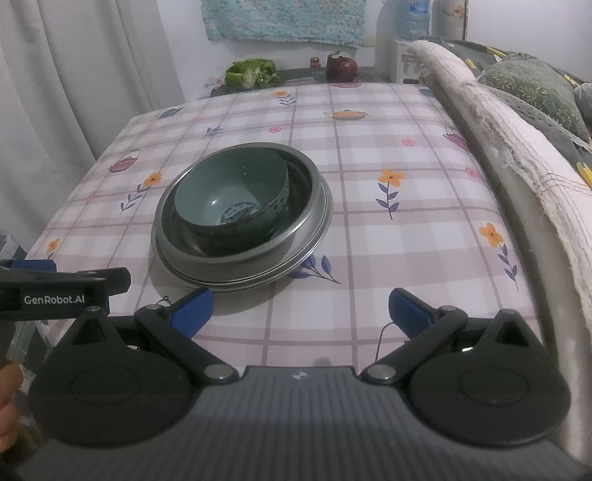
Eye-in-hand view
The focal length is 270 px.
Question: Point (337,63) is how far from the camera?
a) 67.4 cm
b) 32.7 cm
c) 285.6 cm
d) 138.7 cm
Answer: a)

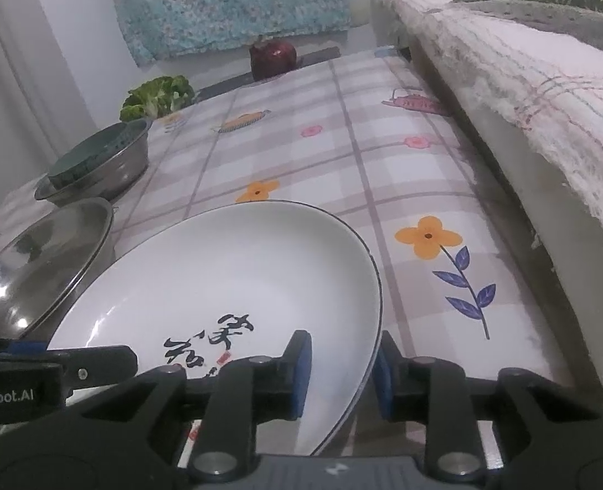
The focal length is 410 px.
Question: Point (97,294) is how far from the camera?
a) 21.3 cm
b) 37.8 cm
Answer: a)

